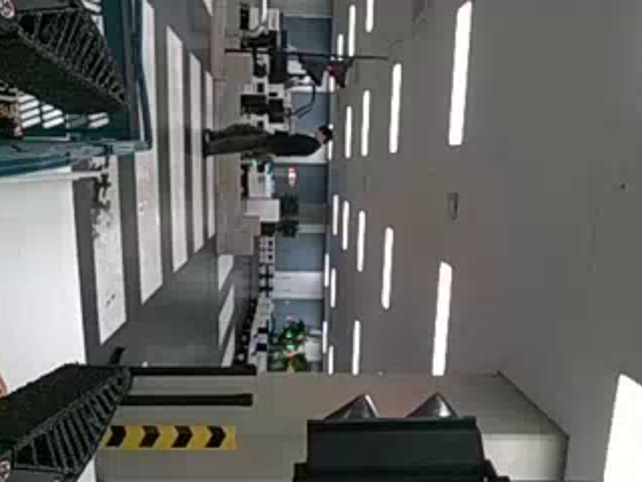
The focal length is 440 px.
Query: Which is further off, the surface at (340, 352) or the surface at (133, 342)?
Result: surface at (340, 352)
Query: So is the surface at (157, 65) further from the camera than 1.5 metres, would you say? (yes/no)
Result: Yes
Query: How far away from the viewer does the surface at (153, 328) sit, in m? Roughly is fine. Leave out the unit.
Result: 3.4
